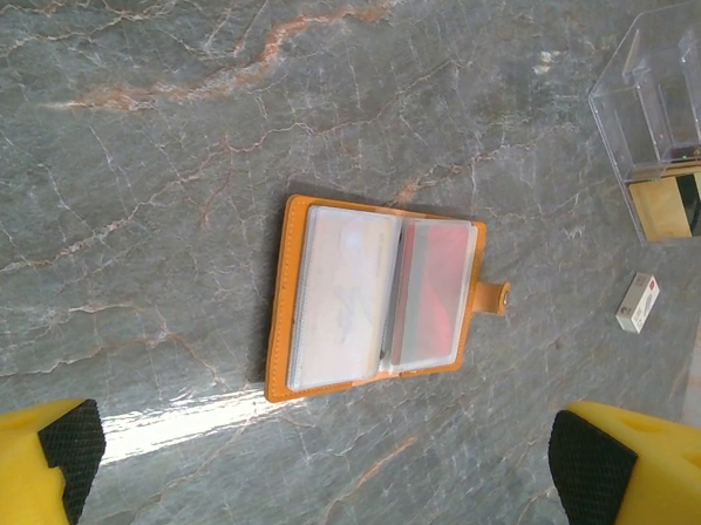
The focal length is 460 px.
[INFO] fingers to the card holder seen at (x=376, y=299) forward along the tool axis: 0.154 m.
[INFO] side offset from the gripper to the card holder seen at (x=376, y=299): 0.028 m right.
